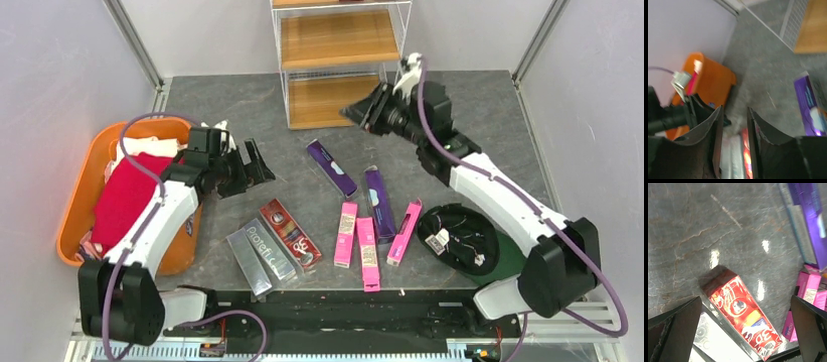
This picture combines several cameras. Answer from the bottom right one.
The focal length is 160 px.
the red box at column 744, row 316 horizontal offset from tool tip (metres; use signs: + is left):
0.003
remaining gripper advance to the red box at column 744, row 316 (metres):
0.039
